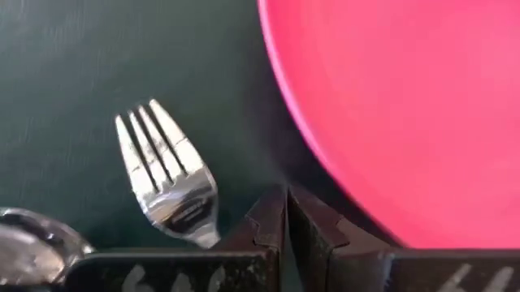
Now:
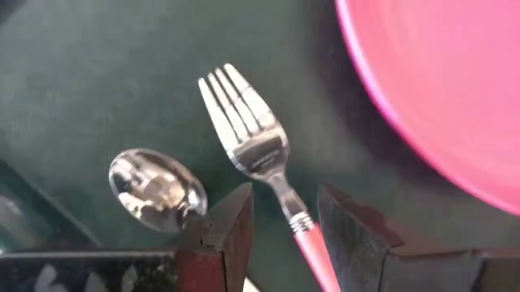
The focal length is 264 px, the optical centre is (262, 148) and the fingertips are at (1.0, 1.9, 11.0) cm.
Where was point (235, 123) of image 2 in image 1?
[155, 173]
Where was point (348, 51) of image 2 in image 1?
[282, 99]
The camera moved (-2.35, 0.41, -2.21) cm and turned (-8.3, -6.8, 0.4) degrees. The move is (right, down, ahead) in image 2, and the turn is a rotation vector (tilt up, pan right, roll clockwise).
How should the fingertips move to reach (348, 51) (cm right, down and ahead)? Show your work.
In image 1: (282, 99)
Lens distortion: small
Without the rotation = (282, 99) rotated by (8.3, 6.8, -0.4) degrees = (315, 57)
Disparity in x = 315 - 348 = -33 px
Pixels from centre = 315 - 262 = 53 px
Depth = (focal length · move right - pixels from centre · move ahead) / disparity = (264 · (-2.35) - 53 · (-2.21)) / (-33) = (-620.4 - (-117.13)) / (-33) = -503.27 / (-33) = 15.3 cm
Right of the camera = (x - centre x) · depth / focal length = (348 - 262) · 15.3 / 264 = 5.0 cm
Down from the camera = (y - centre y) · depth / focal length = (51 - 148) · 15.3 / 264 = -5.6 cm
From the fingertips = (right, down, depth) - fingertips = (5.0, -5.6, 15.3) - (1.0, 1.9, 11.0) = (4.0, -7.5, 4.3) cm
If I closed now, would that point be between the fingertips? no
